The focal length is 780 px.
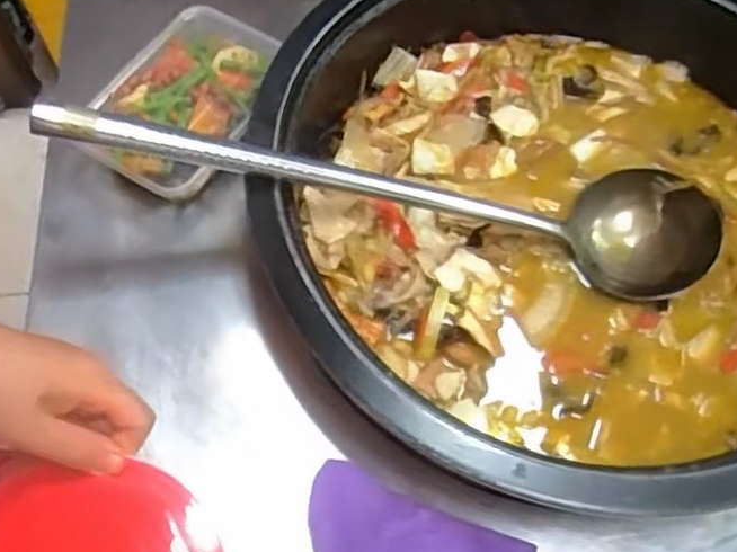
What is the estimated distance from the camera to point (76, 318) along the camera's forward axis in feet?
1.859

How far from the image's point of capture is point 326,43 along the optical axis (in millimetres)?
626

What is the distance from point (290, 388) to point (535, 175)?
0.289 meters

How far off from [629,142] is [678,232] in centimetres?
9.5

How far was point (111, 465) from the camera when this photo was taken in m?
0.459

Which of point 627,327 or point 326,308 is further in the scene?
point 627,327

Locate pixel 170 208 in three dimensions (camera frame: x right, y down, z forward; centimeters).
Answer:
(-16.0, -5.4, 63.4)

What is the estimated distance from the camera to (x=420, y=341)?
60.3 centimetres

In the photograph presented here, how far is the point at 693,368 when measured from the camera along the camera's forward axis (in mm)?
600

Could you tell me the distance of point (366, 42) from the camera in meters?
0.705

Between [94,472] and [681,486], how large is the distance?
13.50 inches

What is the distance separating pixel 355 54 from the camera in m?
0.711

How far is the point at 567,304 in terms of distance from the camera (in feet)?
2.056

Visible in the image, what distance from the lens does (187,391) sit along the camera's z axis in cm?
55.5

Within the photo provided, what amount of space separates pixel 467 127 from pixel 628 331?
0.228 metres

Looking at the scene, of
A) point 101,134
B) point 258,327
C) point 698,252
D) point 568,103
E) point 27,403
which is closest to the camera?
point 27,403

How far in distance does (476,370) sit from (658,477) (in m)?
0.170

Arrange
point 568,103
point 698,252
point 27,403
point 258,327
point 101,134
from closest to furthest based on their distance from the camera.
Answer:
point 27,403, point 101,134, point 258,327, point 698,252, point 568,103

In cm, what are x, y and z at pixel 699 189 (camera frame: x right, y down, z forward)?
(27.9, -7.3, 66.2)

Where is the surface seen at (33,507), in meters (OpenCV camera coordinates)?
(-0.194, 0.134, 0.455)

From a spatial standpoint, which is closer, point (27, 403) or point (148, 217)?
point (27, 403)

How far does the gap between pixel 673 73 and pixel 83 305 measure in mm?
552

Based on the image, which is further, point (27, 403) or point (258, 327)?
point (258, 327)
